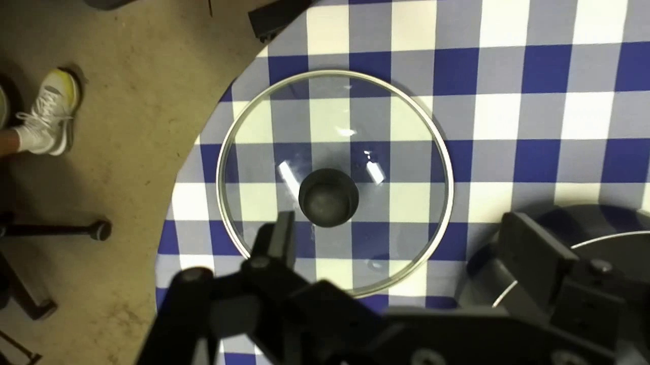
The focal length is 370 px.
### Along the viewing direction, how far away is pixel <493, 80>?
35.6 cm

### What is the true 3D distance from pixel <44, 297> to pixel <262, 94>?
157.3 cm

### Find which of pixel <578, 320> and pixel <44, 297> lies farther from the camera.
pixel <44, 297>

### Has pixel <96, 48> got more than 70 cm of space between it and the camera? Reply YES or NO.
YES

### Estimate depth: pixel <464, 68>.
35.6 cm

